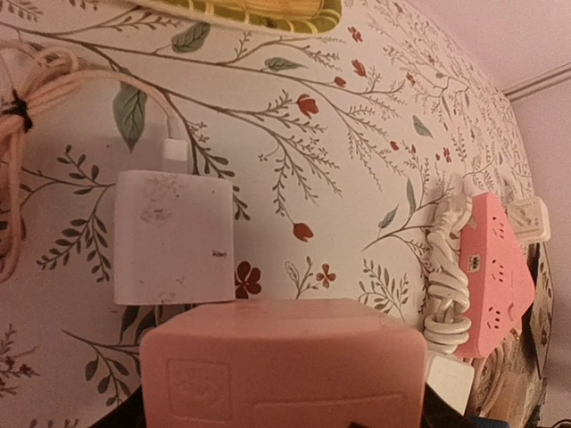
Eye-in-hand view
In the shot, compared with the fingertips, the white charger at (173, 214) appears higher.
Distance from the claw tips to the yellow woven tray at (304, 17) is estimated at 16.1 centimeters.
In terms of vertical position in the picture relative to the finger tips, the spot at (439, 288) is further up.
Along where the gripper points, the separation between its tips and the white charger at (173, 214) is 1.9 centimeters.
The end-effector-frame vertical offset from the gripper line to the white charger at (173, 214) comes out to 4.7 centimeters up.
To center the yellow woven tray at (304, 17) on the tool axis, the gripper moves 1.1 centimeters right and 12.0 centimeters up.
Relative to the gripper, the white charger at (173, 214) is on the left.
